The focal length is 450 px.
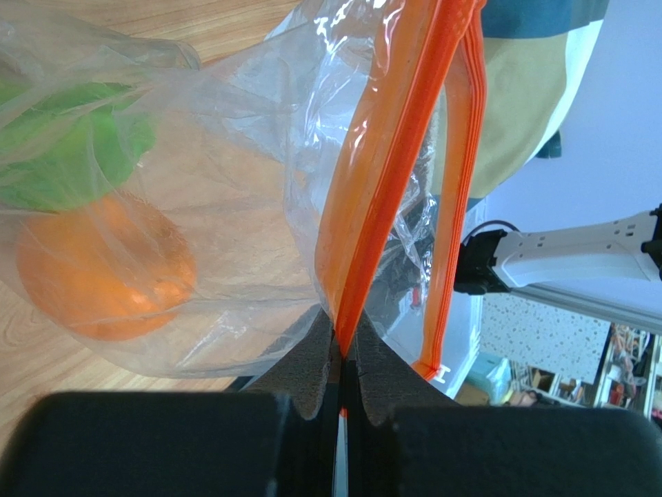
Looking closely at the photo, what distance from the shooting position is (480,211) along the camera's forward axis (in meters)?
0.927

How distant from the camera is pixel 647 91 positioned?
69.4cm

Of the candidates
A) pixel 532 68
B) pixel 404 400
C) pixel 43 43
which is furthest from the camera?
pixel 532 68

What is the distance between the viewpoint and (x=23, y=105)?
23.0 cm

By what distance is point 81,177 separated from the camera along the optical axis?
26.1 cm

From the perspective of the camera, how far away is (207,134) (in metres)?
0.315

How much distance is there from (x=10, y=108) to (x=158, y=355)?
0.592ft

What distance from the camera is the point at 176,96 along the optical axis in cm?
30.5

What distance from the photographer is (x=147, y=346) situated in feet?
1.042

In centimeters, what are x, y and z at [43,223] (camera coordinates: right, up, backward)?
(-15.9, 1.4, -25.2)

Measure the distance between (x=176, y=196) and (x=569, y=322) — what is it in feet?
9.213

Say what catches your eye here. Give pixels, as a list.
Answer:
- zipper (385, 156)

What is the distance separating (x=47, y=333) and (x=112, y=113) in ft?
0.458

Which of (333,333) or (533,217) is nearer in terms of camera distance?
(333,333)

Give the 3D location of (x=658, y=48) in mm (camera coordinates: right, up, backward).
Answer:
(497, 304, -659)

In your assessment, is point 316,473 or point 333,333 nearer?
point 316,473

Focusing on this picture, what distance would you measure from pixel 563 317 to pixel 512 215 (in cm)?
202.5

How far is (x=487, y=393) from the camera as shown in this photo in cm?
359.9
